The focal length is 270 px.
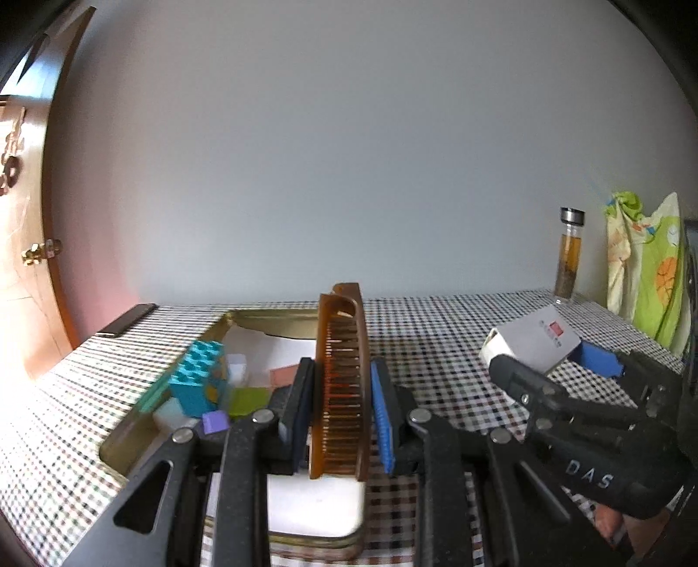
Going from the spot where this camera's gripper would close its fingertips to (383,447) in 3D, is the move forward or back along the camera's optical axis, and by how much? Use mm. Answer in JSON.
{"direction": "back", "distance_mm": 58}

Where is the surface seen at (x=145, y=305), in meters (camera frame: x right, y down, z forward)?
(-0.451, 0.018, 0.493)

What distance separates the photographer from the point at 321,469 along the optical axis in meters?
0.09

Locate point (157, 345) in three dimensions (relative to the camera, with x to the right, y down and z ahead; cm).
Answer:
(-29.3, 7.6, 34.8)

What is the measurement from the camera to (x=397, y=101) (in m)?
0.40

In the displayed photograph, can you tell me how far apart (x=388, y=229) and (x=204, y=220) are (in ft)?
1.21

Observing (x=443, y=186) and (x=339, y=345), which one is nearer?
(x=339, y=345)

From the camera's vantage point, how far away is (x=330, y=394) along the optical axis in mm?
106

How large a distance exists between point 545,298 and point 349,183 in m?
0.50

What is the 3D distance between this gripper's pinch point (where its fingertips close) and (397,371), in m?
0.18

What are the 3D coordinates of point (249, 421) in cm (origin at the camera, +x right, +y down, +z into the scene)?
(-2.8, 3.7, 7.1)

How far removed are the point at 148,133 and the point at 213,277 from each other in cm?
39.4

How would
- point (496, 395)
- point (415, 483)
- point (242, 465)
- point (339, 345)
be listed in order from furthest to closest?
point (496, 395) → point (415, 483) → point (339, 345) → point (242, 465)

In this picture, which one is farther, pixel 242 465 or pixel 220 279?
pixel 220 279

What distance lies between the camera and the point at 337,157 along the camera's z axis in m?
0.44

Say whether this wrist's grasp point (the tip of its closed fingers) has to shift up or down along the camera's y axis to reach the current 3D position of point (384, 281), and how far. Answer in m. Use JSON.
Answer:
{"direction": "up", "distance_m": 0.067}

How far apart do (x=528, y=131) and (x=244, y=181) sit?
62.4cm

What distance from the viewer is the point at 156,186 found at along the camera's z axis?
17.65 inches

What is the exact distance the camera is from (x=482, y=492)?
0.05m

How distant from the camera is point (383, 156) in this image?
1.433ft

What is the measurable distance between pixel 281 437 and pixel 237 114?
55.6 cm

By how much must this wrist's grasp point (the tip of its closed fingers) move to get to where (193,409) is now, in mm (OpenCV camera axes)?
(-119, 55, 47)

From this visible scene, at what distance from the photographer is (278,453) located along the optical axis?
64 millimetres

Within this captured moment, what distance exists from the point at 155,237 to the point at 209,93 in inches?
13.39

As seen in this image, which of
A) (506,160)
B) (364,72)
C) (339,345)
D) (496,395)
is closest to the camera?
(339,345)

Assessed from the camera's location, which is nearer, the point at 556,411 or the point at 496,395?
the point at 556,411

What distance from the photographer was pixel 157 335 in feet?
1.25
